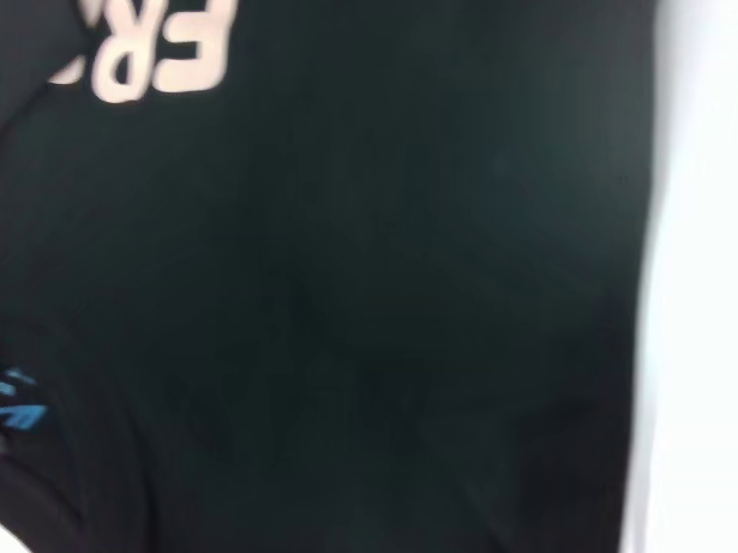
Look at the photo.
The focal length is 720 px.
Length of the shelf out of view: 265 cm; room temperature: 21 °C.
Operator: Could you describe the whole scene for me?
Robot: A dark, nearly black piece of fabric that looks like a shirt fills most of the view, with pale printed letters at the top left. A small blue mark shows near the lower left edge, and a bright white surface runs down the right side. The picture is rather blurry.
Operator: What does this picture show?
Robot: It shows a blurry close-up of dark fabric, apparently a garment, against a bright white background.
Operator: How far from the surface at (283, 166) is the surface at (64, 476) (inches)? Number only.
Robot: 6.0
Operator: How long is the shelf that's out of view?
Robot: The shelf is 265 cm long.
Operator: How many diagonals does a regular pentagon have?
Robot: Five diagonals.
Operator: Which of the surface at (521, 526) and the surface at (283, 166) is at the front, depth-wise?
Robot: surface at (521, 526)
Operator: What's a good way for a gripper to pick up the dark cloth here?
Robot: Pinch a fold or edge of the fabric gently and lift it slowly so it doesn't slip.
